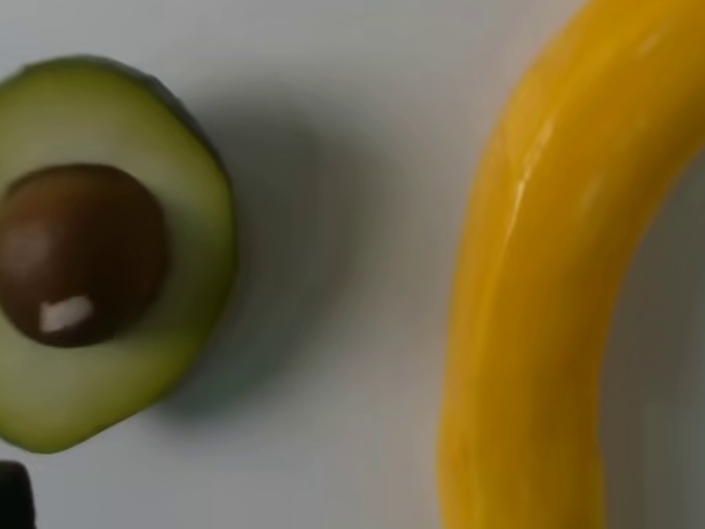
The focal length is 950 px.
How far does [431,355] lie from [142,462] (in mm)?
85

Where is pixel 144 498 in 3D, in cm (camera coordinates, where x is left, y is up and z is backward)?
(5.7, -6.4, -26.5)

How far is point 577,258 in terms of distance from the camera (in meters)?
0.203

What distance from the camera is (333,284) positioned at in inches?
9.59

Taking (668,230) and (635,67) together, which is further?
(668,230)

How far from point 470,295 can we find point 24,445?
0.105m

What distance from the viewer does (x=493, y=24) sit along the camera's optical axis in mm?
224

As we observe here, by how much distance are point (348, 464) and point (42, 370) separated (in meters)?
0.088

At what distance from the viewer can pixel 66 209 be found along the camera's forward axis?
18.9 centimetres

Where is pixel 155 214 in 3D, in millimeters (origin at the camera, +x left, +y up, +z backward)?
(41, 10, -198)

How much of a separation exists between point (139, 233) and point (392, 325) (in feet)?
0.251

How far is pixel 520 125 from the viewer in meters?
0.211

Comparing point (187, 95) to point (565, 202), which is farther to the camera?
point (187, 95)

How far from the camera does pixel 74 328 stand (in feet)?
0.625

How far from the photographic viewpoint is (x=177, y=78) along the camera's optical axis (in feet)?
0.762

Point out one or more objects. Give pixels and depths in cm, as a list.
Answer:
- banana [535,342]: 20.6 cm
- avocado [69,255]: 18.8 cm

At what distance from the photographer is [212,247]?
204 millimetres
